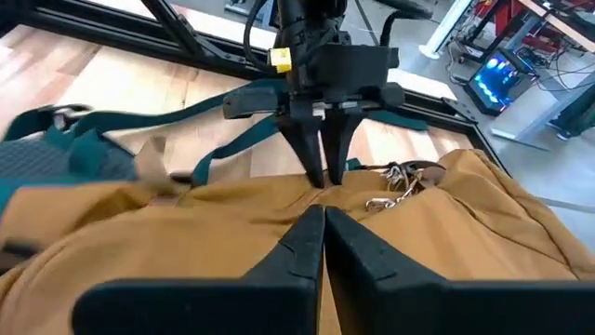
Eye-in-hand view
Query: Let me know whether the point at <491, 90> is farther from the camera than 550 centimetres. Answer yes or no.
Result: no
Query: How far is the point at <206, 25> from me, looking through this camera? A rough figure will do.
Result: 52 centimetres
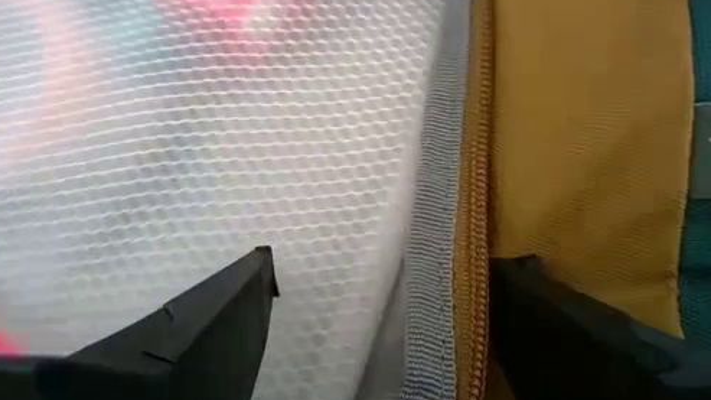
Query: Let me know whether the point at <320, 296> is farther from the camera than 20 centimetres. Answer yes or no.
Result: no
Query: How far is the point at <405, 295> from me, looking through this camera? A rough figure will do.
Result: 11 centimetres
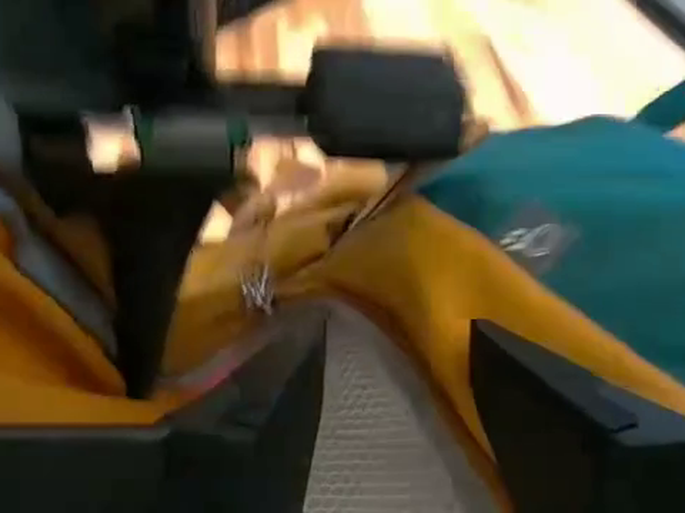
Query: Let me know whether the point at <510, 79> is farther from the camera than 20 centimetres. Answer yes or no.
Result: yes
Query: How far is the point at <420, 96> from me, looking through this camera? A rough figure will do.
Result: 12 centimetres
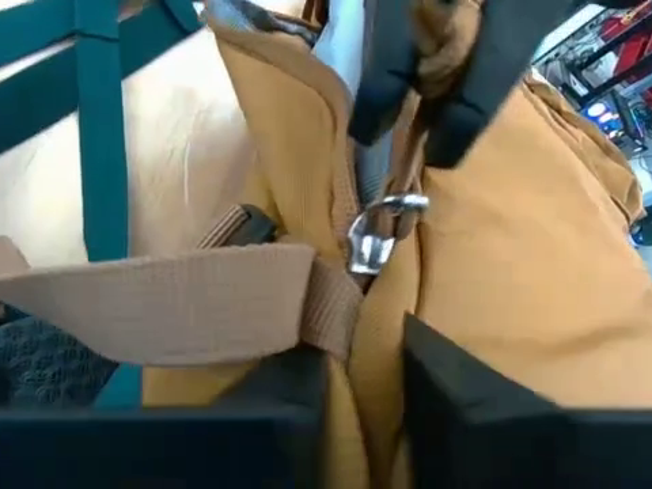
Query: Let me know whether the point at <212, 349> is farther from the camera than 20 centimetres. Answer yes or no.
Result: no
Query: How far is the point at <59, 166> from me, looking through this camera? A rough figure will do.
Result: 20 centimetres
